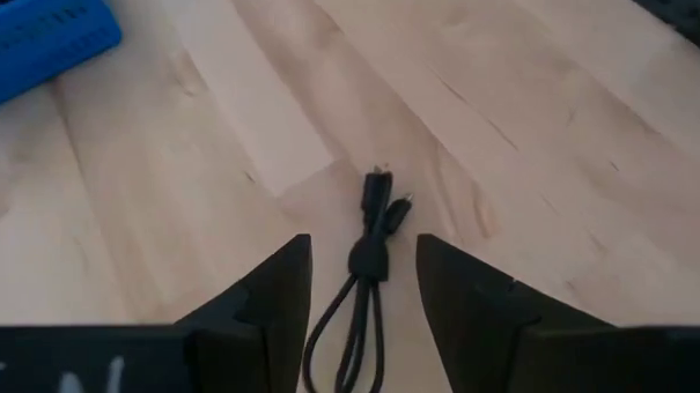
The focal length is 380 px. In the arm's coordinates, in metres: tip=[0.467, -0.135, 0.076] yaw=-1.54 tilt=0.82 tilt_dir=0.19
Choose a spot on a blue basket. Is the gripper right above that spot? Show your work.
Blue basket: pixel (30, 38)
Where the gripper would land: (382, 298)
Offset right in the picture ~ -0.199 m
Offset up in the picture ~ 0.150 m
Picture right, in the arm's axes = (cos(yaw), sin(yaw)) = (cos(-1.54), sin(-1.54)) = (0.031, -1.000)
Picture up, in the arm's axes = (-sin(yaw), cos(yaw)) = (1.000, 0.031)
Move = offset right * picture right + offset up * picture up = -0.199 * (0.031, -1.000) + 0.150 * (1.000, 0.031) = (0.144, 0.204) m
Goal = tip + move = (0.467, -0.135) + (0.144, 0.204) = (0.611, 0.069) m
Length of the move = sqrt(0.144**2 + 0.204**2) = 0.250 m
Lined up (within 0.02 m)? 0.250 >= 0.02, so no
